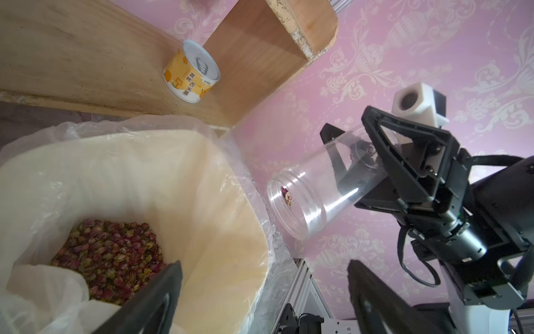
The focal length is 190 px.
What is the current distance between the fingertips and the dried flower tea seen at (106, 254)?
33.0 centimetres
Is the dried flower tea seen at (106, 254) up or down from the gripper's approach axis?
down
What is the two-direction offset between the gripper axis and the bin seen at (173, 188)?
14.7 centimetres left, 8.0 centimetres down
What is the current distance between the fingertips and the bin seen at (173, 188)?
25.3 centimetres
